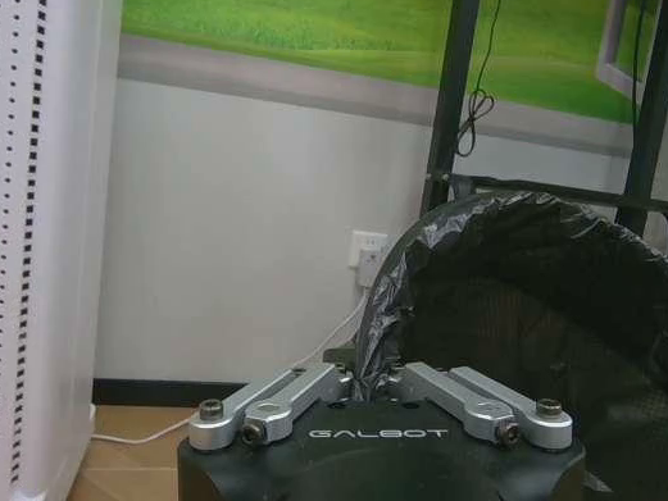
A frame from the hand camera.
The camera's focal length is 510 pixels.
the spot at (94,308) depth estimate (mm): 790
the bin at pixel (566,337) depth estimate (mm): 294
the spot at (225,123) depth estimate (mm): 1055
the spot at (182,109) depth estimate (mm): 1033
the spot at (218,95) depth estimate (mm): 1043
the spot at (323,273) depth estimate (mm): 1159
